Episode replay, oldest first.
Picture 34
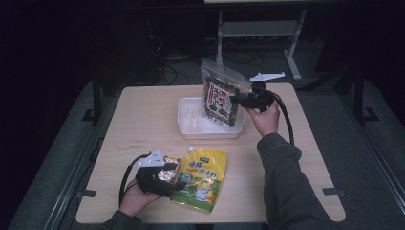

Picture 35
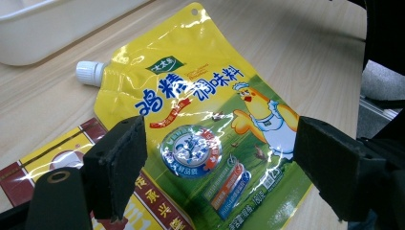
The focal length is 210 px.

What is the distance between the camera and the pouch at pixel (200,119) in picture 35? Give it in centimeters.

approx. 16.4 centimetres

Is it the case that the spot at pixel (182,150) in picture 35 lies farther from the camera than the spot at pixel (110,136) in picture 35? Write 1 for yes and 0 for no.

1

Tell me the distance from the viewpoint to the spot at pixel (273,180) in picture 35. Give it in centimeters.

approx. 14.5 centimetres

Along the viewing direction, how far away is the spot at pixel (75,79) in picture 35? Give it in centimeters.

approx. 18.6 centimetres

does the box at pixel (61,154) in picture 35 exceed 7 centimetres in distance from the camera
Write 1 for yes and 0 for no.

1

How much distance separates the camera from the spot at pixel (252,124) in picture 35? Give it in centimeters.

approx. 16.5 centimetres

